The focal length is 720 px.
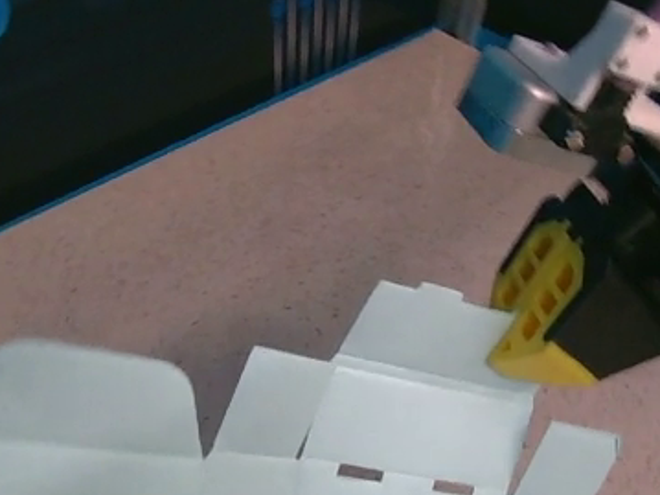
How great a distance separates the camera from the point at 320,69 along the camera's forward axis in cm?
80.7

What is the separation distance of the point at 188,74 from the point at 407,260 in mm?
272

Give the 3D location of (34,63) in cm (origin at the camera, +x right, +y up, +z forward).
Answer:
(-23.0, 14.2, 56.0)

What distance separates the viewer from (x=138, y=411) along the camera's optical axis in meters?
0.24

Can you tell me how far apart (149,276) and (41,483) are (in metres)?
0.34

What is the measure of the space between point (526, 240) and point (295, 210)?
1.181 feet

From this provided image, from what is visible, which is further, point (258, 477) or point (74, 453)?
point (258, 477)

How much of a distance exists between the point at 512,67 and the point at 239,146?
1.589 feet

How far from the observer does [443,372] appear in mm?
292

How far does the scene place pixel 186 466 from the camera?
0.845 ft

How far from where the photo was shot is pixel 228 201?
0.63 metres

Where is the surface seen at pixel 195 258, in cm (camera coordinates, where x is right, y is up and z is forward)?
(-10.9, -1.0, 58.1)

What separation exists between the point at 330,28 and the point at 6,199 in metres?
0.38

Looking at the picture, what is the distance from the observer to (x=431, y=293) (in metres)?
0.27

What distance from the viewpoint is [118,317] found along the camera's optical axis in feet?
1.75

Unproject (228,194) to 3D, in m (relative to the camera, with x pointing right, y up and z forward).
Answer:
(-0.090, 0.047, 0.643)

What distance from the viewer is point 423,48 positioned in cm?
84.8

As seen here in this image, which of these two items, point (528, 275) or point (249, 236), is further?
point (249, 236)

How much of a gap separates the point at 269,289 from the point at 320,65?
33.9 cm

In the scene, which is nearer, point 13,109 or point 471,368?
point 471,368

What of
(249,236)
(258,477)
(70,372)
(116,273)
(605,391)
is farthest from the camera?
(249,236)

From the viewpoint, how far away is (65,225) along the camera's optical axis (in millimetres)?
599

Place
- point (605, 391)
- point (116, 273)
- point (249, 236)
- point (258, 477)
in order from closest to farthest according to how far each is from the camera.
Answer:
point (258, 477), point (605, 391), point (116, 273), point (249, 236)
